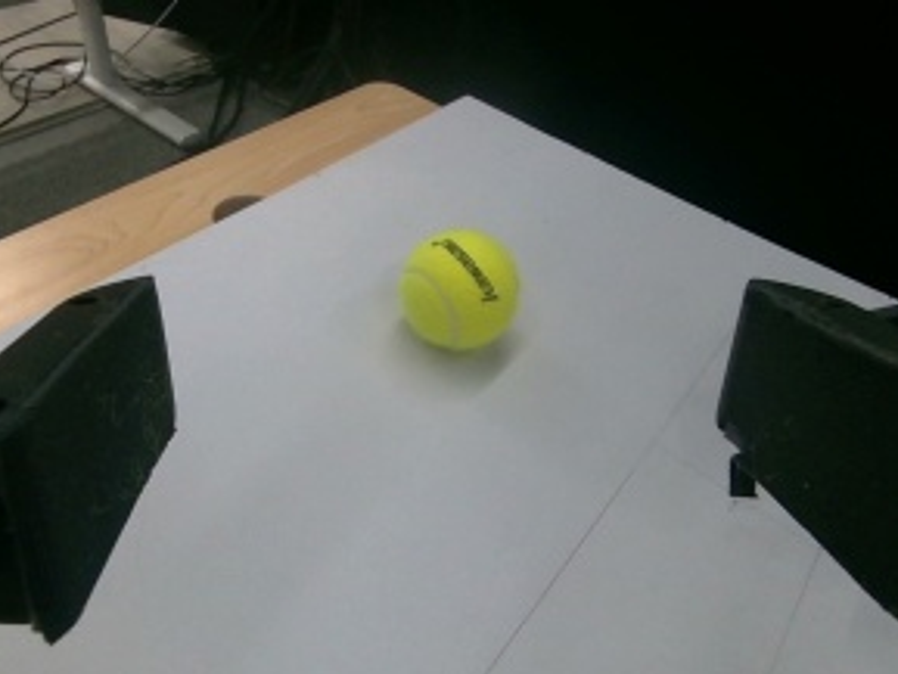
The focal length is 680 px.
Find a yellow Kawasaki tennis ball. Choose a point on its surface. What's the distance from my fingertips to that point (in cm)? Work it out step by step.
Where the fingertips would meet: at (432, 343), depth ≈ 10.8 cm
Yellow Kawasaki tennis ball: at (461, 271), depth ≈ 34.8 cm
Forward = object depth − fingertip depth = 34.8 − 10.8 = 24.0 cm
Right of the fingertips ≈ 2.5 cm
Down from the fingertips ≈ -4.8 cm
Distance = √(forward² + right² + down²) = √(24.0² + 2.5² + (-4.8)²) = 24.6 cm
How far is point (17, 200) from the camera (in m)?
1.53
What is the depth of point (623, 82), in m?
1.11
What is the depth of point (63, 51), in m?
2.06
